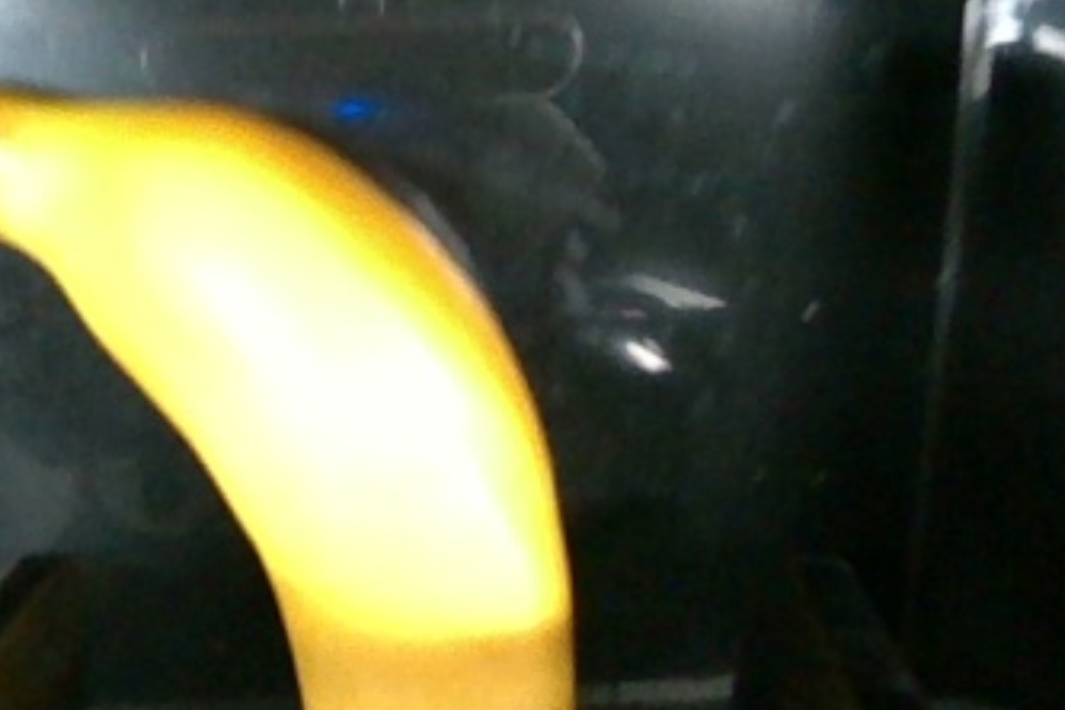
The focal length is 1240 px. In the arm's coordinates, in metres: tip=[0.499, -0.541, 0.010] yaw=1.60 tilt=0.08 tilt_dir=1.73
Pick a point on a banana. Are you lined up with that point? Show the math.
Banana: pixel (340, 455)
Spot straight below the gripper: (434, 651)
Gap right in the picture ≈ -0.009 m
Gap up in the picture ≈ 0.036 m
Picture right, in the arm's axes = (cos(yaw), sin(yaw)) = (cos(1.60), sin(1.60)) = (-0.029, 1.000)
Picture up, in the arm's axes = (-sin(yaw), cos(yaw)) = (-1.000, -0.029)
Move = gap right · picture right + gap up · picture up = -0.009 · (-0.029, 1.000) + 0.036 · (-1.000, -0.029) = (-0.036, -0.010) m
New position = tip + move = (0.499, -0.541) + (-0.036, -0.010) = (0.463, -0.551) m
Distance to move = √((-0.036)² + (-0.010)²) = 0.037 m
Lined up (within 0.02 m)? 0.037 ≥ 0.02, so no
